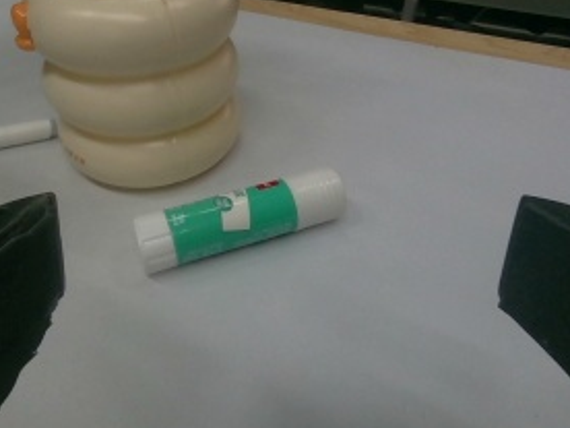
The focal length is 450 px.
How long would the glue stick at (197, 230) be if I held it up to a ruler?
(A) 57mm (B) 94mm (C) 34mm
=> B
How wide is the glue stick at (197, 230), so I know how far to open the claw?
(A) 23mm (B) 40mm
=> A
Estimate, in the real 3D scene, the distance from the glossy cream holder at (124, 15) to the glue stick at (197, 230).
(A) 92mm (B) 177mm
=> A
